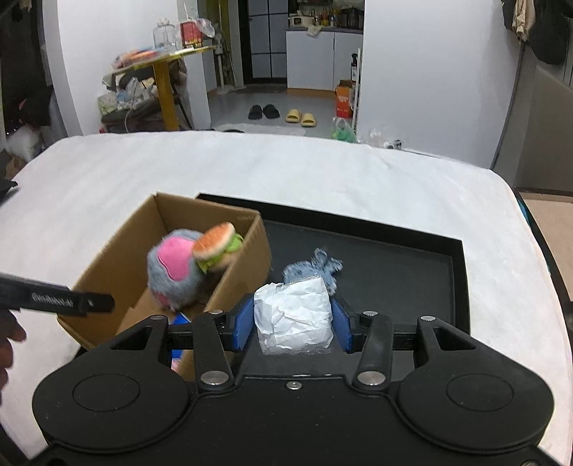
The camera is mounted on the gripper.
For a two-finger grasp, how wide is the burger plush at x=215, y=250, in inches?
approximately 1.9 in
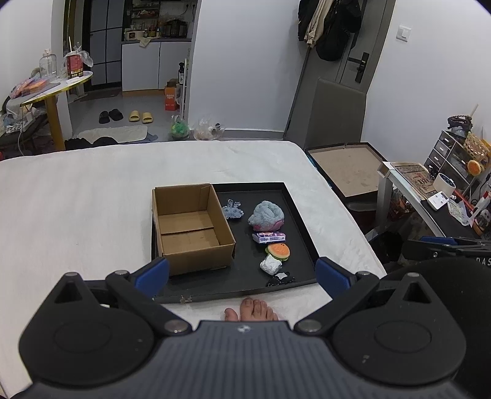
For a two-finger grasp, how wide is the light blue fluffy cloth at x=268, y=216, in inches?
approximately 3.2 in
